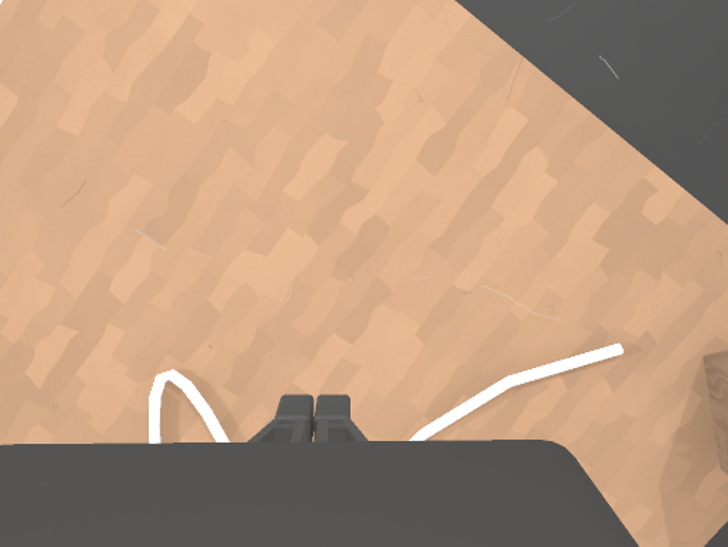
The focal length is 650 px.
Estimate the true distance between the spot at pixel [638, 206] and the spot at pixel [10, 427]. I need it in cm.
27.6 cm

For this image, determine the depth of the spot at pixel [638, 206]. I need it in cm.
26.1 cm

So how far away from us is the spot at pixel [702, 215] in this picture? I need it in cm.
26.2 cm

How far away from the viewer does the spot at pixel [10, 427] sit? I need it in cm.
27.6 cm

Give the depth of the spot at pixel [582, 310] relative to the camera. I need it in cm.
27.0 cm

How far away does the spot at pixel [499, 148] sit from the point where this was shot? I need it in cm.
25.4 cm

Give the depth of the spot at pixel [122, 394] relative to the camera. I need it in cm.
27.4 cm

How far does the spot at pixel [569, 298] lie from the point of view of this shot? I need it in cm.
26.9 cm

